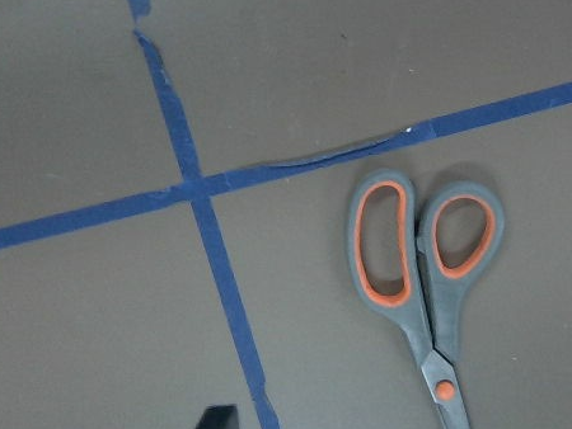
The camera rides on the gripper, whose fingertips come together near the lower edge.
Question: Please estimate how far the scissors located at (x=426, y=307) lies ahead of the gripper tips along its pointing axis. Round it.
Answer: Something like 14 cm.

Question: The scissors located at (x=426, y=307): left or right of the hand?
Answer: I'd say right.

